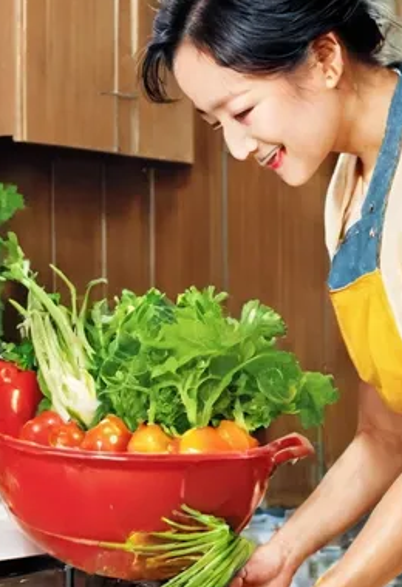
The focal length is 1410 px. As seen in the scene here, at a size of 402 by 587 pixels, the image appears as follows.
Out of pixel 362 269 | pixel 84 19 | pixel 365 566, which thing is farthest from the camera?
pixel 84 19

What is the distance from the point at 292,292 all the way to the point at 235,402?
214 cm

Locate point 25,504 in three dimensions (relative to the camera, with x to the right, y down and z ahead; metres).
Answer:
(-0.19, 0.23, 1.52)

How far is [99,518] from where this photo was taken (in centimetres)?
147

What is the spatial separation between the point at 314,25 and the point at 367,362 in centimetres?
40

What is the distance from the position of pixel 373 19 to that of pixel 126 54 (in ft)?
4.84

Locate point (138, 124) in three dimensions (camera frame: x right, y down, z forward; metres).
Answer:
(-0.14, -0.37, 3.07)

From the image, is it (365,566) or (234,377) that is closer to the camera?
(365,566)

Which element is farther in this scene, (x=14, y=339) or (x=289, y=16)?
(x=14, y=339)

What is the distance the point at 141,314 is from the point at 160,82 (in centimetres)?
27

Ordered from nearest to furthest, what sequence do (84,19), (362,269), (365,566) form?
(365,566)
(362,269)
(84,19)

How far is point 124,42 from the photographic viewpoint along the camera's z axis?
3.00 metres

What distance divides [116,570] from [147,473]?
5.5 inches

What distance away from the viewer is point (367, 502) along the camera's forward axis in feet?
5.73

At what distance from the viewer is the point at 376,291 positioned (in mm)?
1566

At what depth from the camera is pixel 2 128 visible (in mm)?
2692

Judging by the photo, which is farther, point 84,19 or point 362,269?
point 84,19

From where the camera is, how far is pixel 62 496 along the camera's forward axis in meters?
1.48

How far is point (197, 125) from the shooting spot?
3.66 metres

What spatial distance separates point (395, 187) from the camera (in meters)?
1.53

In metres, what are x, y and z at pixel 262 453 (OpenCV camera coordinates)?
(0.07, 0.17, 1.52)

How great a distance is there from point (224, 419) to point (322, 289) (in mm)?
2123

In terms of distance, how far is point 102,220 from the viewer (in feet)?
11.0
